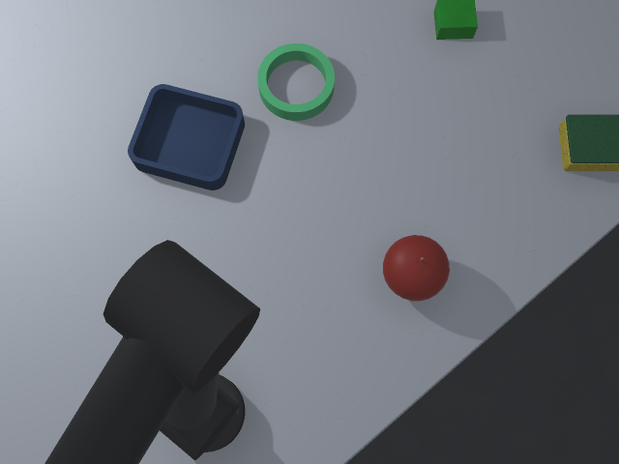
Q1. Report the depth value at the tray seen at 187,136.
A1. 868 millimeters

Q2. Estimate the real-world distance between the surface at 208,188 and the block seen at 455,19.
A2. 385 millimeters

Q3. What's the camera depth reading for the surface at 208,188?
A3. 844 millimeters

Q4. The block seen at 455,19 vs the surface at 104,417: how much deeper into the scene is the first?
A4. 485 millimeters

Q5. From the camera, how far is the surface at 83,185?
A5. 853 millimeters

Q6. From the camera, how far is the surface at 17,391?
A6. 783 millimeters

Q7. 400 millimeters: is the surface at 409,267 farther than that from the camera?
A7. yes

